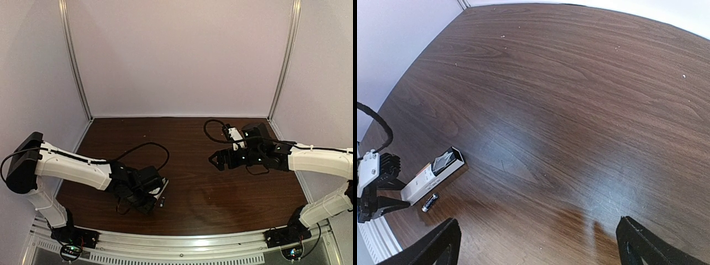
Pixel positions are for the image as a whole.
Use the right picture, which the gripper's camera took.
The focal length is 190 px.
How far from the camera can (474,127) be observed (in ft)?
1.056

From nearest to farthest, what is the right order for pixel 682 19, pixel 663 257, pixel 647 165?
pixel 663 257
pixel 647 165
pixel 682 19

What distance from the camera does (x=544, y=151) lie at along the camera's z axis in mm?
266

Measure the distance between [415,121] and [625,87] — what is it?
452 millimetres

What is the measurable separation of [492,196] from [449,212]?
8.7 cm

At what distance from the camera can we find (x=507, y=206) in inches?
9.64

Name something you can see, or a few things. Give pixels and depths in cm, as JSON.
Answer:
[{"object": "dark wooden table", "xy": [577, 82], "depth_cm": 30.1}]

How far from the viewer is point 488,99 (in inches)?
13.42

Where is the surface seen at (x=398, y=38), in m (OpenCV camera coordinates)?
(-0.500, -0.338, 0.495)

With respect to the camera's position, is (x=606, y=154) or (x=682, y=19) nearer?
(x=606, y=154)

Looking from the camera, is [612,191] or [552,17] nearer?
[612,191]

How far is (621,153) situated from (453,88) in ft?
1.193

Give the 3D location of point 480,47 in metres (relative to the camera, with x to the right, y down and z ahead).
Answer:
(-0.144, -0.214, 0.434)

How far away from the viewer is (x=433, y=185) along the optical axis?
0.930ft

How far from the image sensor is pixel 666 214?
0.181 m

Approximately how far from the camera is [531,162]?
0.264 m

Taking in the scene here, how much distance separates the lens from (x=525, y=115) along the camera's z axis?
302 mm

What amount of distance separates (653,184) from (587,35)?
1.017ft
